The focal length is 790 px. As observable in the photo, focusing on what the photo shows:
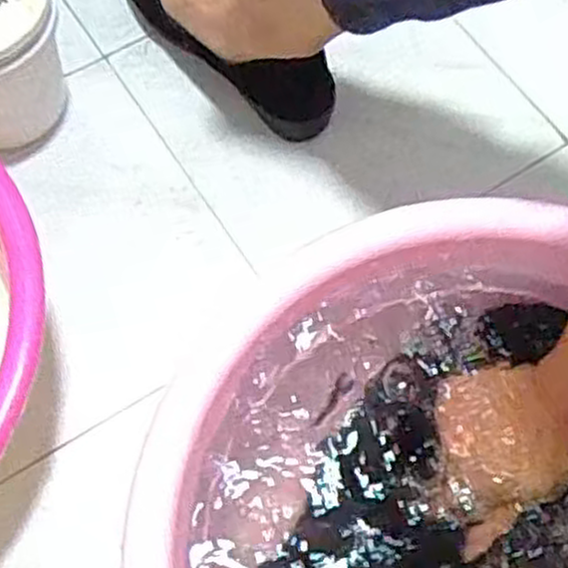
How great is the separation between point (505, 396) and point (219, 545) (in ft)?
0.636

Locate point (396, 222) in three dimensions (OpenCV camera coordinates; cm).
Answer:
(7.1, -3.9, 51.2)

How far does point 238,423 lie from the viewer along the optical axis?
0.479 meters

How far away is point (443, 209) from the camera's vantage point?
51.6cm

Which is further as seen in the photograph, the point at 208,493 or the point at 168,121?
the point at 168,121

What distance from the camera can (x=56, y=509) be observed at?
56.2 centimetres

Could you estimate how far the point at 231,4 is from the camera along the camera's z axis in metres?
0.640

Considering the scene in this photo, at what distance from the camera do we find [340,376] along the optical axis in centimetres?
49.7

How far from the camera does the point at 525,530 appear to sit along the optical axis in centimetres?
45.7

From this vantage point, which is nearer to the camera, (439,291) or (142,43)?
(439,291)

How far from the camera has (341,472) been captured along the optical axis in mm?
468

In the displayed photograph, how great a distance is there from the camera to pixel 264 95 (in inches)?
26.03

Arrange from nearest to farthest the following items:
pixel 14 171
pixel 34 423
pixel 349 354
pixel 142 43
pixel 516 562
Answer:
pixel 516 562 → pixel 349 354 → pixel 34 423 → pixel 14 171 → pixel 142 43

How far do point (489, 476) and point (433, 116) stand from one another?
36.3 centimetres

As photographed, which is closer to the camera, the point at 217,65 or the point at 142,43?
the point at 217,65

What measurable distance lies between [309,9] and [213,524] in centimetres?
37.8

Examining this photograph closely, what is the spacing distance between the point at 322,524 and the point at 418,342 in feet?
0.438

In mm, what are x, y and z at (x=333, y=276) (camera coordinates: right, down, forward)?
(31, -4, 497)

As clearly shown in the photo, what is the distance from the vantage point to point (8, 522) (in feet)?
1.804

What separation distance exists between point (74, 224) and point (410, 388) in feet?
1.055

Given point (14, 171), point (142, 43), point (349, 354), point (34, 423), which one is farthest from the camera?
point (142, 43)

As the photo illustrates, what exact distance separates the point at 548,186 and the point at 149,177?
1.122 feet

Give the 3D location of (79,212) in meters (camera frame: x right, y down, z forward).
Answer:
(-0.170, -0.059, 0.655)
